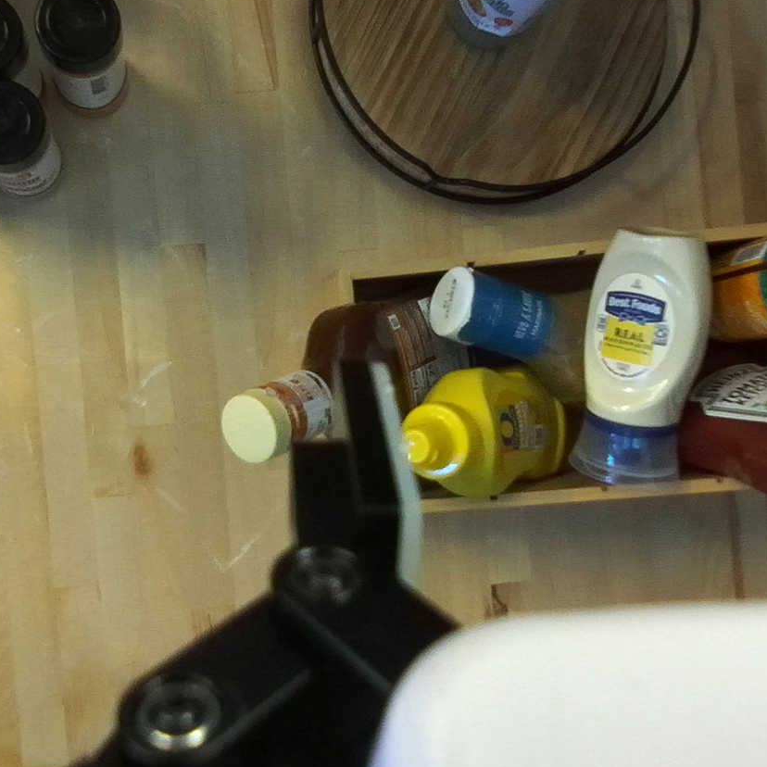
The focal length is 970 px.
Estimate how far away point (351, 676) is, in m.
0.104
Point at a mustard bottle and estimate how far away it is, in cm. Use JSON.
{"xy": [484, 437], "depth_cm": 52.3}
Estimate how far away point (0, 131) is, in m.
0.502
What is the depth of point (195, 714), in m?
0.102
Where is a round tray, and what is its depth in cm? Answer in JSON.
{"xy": [490, 124], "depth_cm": 61.5}
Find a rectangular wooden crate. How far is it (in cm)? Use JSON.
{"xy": [552, 270], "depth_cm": 57.0}
